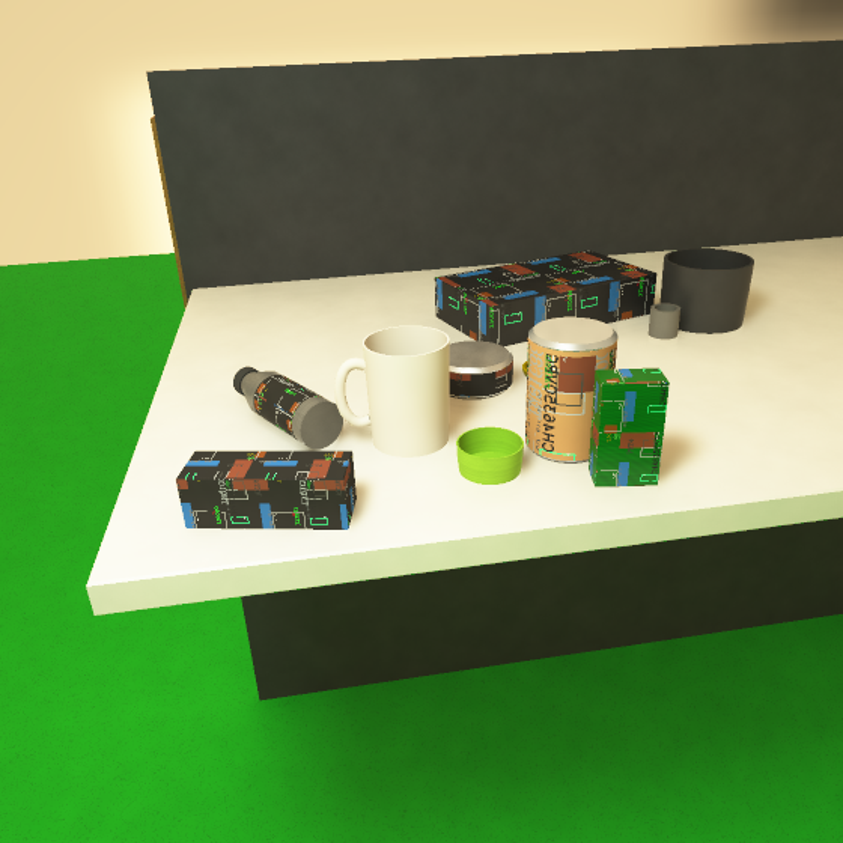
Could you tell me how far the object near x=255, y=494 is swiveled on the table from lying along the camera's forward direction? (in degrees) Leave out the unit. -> 85
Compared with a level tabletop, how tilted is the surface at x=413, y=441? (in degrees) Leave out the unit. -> 88
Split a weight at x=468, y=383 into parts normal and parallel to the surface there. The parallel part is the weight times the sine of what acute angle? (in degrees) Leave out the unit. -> 90
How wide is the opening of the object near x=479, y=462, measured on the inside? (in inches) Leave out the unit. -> 2.1
